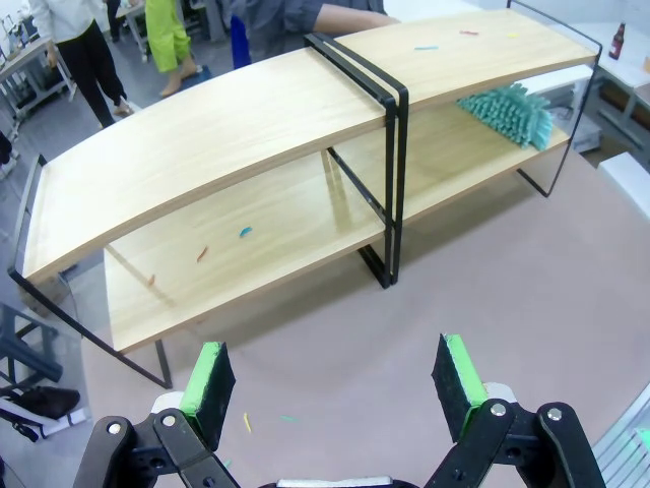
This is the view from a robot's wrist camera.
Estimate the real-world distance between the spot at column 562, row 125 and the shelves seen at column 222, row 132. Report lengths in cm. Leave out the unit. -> 164.2
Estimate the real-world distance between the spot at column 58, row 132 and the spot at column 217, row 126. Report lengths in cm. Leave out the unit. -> 307.1
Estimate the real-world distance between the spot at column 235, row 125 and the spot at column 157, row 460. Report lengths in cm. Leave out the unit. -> 32.6
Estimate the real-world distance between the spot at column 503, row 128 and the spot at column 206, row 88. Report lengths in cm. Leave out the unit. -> 47.5
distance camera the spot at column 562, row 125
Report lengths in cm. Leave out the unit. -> 138.2
